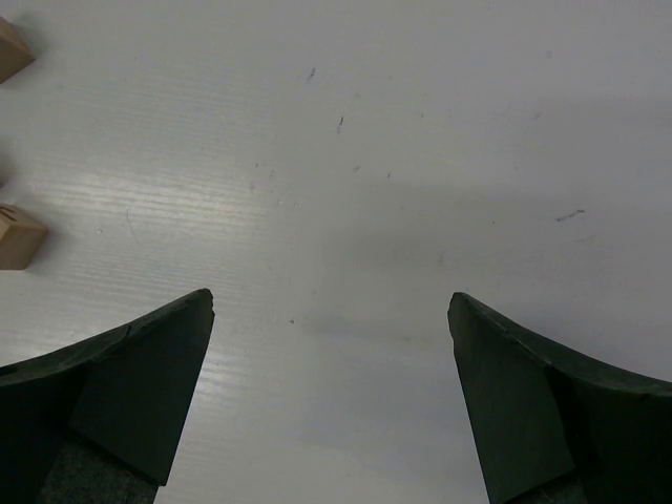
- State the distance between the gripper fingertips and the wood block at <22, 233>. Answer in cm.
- 19.4cm
